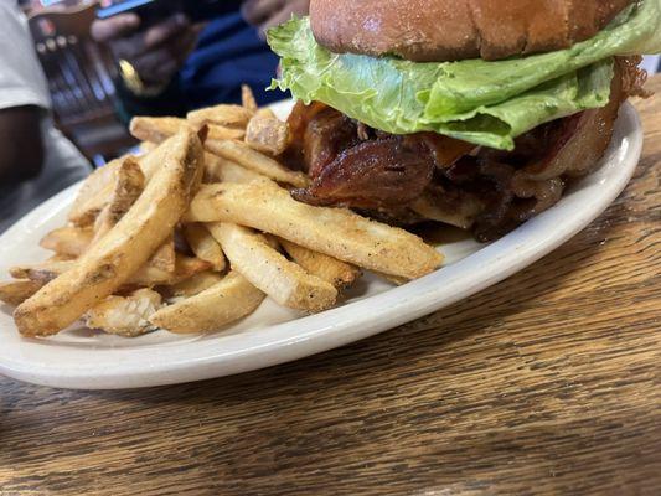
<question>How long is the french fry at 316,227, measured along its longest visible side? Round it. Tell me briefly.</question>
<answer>It's 8 centimeters long.</answer>
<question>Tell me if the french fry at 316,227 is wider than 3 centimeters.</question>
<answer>No</answer>
